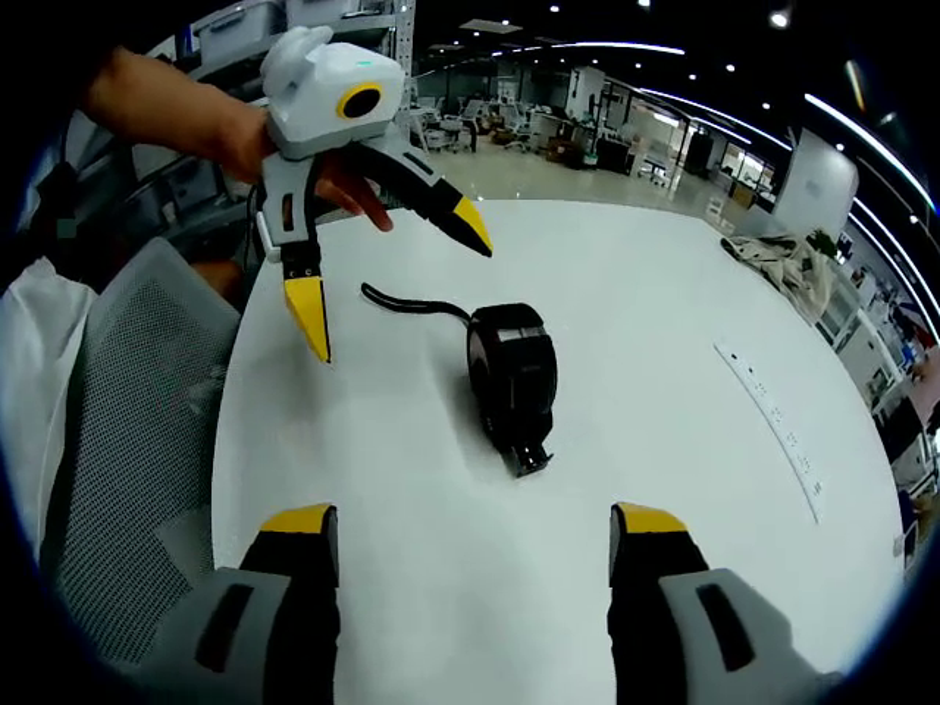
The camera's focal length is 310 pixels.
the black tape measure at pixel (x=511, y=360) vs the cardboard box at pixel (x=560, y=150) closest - the black tape measure
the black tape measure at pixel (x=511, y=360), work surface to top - 3.3 inches
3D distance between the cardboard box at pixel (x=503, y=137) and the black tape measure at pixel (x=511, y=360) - 199.6 inches
